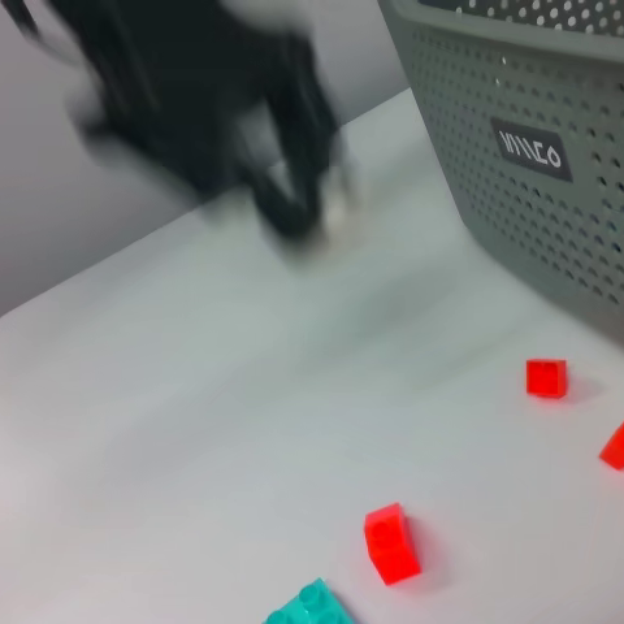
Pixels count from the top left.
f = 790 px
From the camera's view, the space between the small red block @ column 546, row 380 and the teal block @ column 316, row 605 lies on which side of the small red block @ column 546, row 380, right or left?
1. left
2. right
1
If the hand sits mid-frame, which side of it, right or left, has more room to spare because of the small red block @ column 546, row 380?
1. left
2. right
1
